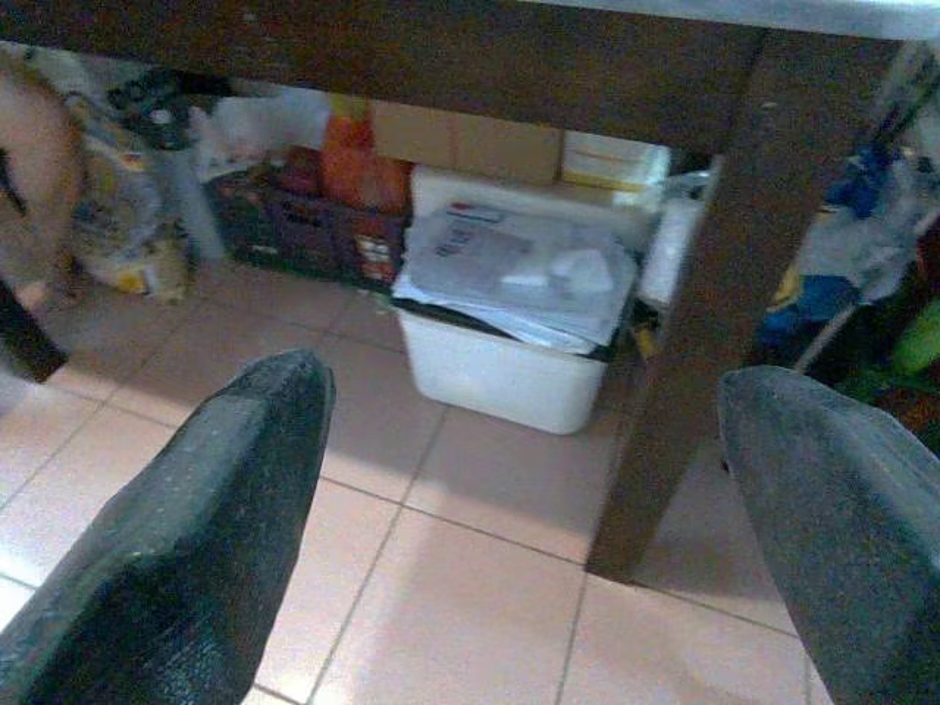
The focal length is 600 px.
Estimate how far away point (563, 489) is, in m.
0.88
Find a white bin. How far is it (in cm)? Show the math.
Pixel: (539, 388)
Opposite edges: (408, 353), (594, 401)
Apparent size = √((594 − 408)² + (401 − 353)²) = 192 px
True size ≈ 29.0 cm
Depth = focal length × true size ÷ apparent size = 600 × 29.0 ÷ 192 = 90.6 cm
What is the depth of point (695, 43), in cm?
31.3
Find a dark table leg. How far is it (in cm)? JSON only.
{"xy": [814, 81], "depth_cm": 30.3}
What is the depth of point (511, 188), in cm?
91.7
